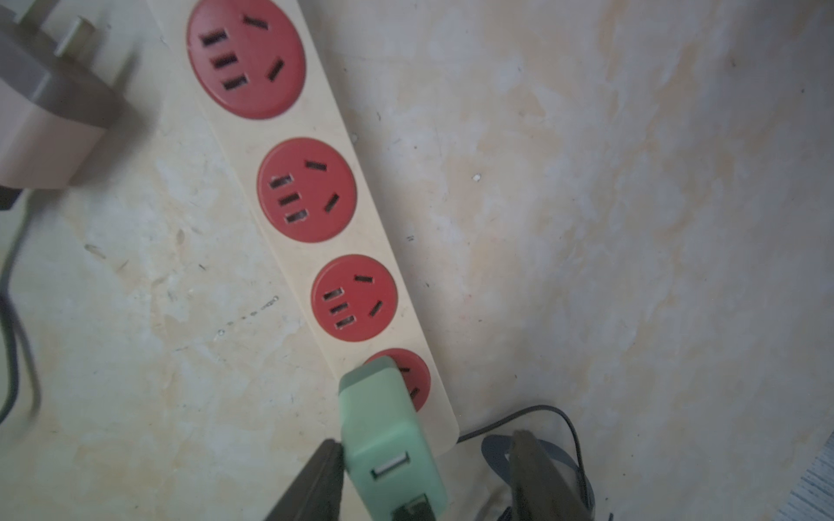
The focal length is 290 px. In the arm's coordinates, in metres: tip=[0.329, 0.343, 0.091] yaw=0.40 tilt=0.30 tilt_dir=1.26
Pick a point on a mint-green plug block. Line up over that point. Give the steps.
Mint-green plug block: at (383, 423)
Spot straight below the gripper: (415, 443)
Gap right in the picture ~ -0.010 m
Gap up in the picture ~ 0.007 m
Picture right, in the arm's axes = (cos(yaw), sin(yaw)) = (cos(0.40), sin(0.40)) = (0.921, 0.389)
Picture up, in the arm's axes = (-sin(yaw), cos(yaw)) = (-0.389, 0.921)
Move = gap right * picture right + gap up * picture up = -0.010 * (0.921, 0.389) + 0.007 * (-0.389, 0.921) = (-0.012, 0.003) m
New position = tip + move = (0.329, 0.343) + (-0.012, 0.003) = (0.317, 0.346) m
Length of the move = sqrt((-0.012)**2 + 0.003**2) = 0.012 m
Lined up before the move (within 0.02 m)? 0.012 < 0.02, so yes
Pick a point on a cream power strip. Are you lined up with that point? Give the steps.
Cream power strip: at (275, 126)
Spot straight below the gripper: (415, 443)
Gap right in the picture ~ -0.045 m
Gap up in the picture ~ 0.097 m
Picture right, in the arm's axes = (cos(yaw), sin(yaw)) = (cos(0.40), sin(0.40)) = (0.921, 0.389)
Picture up, in the arm's axes = (-sin(yaw), cos(yaw)) = (-0.389, 0.921)
Move = gap right * picture right + gap up * picture up = -0.045 * (0.921, 0.389) + 0.097 * (-0.389, 0.921) = (-0.079, 0.072) m
New position = tip + move = (0.329, 0.343) + (-0.079, 0.072) = (0.250, 0.415) m
Length of the move = sqrt((-0.079)**2 + 0.072**2) = 0.107 m
Lined up (within 0.02 m)? 0.107 >= 0.02, so no
